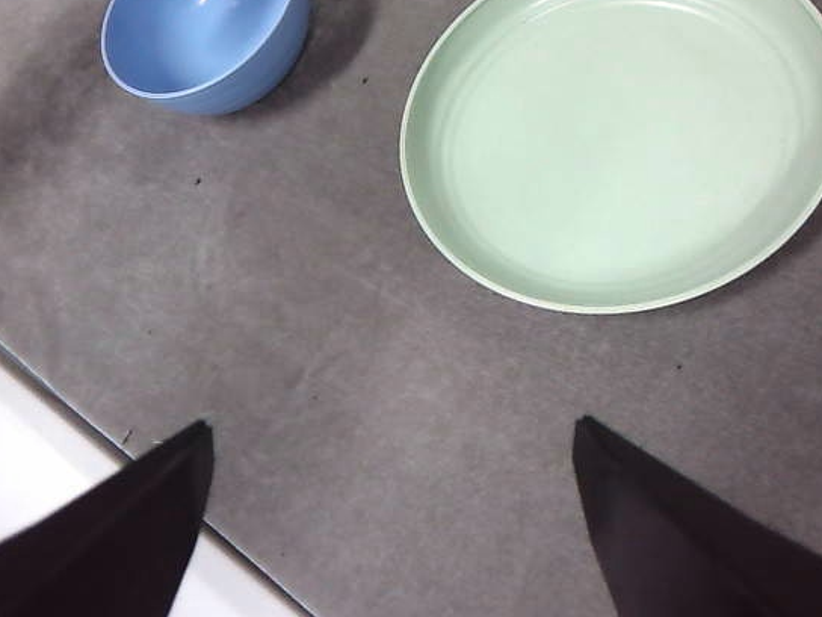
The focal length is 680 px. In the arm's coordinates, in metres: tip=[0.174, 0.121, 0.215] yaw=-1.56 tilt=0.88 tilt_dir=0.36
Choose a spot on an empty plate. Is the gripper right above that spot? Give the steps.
Empty plate: at (623, 121)
Where the gripper would land: (569, 534)
Gap right in the image ≈ 0.049 m
Gap up in the image ≈ 0.192 m
Image right, in the arm's axes = (cos(yaw), sin(yaw)) = (cos(-1.56), sin(-1.56)) = (0.011, -1.000)
Image up, in the arm's axes = (-sin(yaw), cos(yaw)) = (1.000, 0.011)
Move = gap right × image right + gap up × image up = 0.049 × (0.011, -1.000) + 0.192 × (1.000, 0.011) = (0.193, -0.047) m
New position = tip + move = (0.174, 0.121) + (0.193, -0.047) = (0.367, 0.074) m
Distance to move = √(0.193² + (-0.047)²) = 0.199 m
Lined up (within 0.02 m)? 0.199 ≥ 0.02, so no
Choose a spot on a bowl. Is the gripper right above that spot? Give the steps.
Bowl: at (207, 15)
Where the gripper would land: (569, 534)
Gap right in the image ≈ -0.202 m
Gap up in the image ≈ 0.335 m
Image right, in the arm's axes = (cos(yaw), sin(yaw)) = (cos(-1.56), sin(-1.56)) = (0.011, -1.000)
Image up, in the arm's axes = (-sin(yaw), cos(yaw)) = (1.000, 0.011)
Move = gap right × image right + gap up × image up = -0.202 × (0.011, -1.000) + 0.335 × (1.000, 0.011) = (0.333, 0.206) m
New position = tip + move = (0.174, 0.121) + (0.333, 0.206) = (0.507, 0.327) m
Distance to move = √(0.333² + 0.206²) = 0.392 m
Lined up (within 0.02 m)? 0.392 ≥ 0.02, so no
